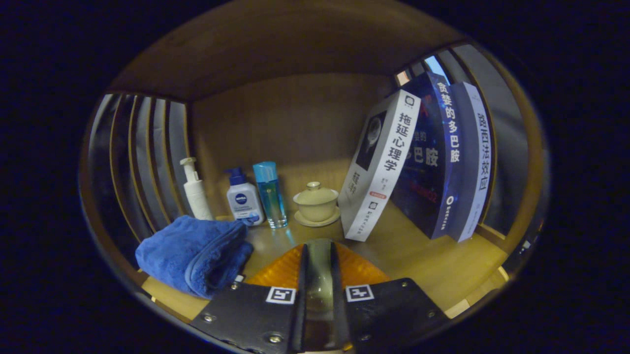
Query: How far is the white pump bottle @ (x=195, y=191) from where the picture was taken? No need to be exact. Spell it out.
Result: twenty-five centimetres
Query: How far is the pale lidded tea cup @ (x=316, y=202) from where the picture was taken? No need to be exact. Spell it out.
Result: twenty-five centimetres
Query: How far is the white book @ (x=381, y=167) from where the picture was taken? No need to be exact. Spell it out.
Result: eighteen centimetres
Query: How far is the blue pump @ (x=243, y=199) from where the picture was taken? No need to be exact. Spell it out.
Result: twenty-eight centimetres
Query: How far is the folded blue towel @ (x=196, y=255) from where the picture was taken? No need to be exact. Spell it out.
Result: twelve centimetres
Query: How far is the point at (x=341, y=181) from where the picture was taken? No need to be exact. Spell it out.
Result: thirty-six centimetres
